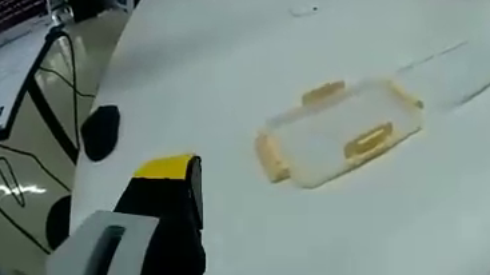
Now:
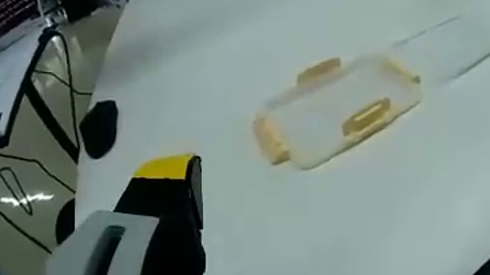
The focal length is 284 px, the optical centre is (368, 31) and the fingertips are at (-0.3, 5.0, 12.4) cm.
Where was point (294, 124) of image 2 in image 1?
[297, 143]
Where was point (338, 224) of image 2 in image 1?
[336, 243]
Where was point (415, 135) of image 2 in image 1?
[416, 160]
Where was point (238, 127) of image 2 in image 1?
[241, 142]
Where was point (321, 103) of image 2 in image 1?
[324, 124]
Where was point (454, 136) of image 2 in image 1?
[455, 163]
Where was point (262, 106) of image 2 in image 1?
[265, 123]
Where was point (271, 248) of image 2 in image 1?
[268, 262]
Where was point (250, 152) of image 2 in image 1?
[251, 169]
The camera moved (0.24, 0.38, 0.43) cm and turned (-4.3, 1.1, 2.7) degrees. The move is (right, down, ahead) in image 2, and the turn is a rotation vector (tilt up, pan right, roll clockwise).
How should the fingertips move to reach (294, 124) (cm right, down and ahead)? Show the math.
Match in image 1: (297, 143)
Lens distortion: too large to triangulate
Depth ≈ 29.7 cm
Right of the camera ≈ -8.2 cm
Down from the camera ≈ 10.4 cm
Offset = (right, down, depth) - fingertips = (-8.2, 10.4, 29.7) - (-0.3, 5.0, 12.4) = (-7.9, 5.4, 17.3) cm
Between the fingers? no
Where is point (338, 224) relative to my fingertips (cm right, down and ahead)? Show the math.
Match in image 1: (336, 243)
Lens distortion: too large to triangulate
Depth ≈ 19.8 cm
Right of the camera ≈ -2.5 cm
Down from the camera ≈ 16.4 cm
Offset = (right, down, depth) - fingertips = (-2.5, 16.4, 19.8) - (-0.3, 5.0, 12.4) = (-2.2, 11.4, 7.4) cm
Between the fingers? no
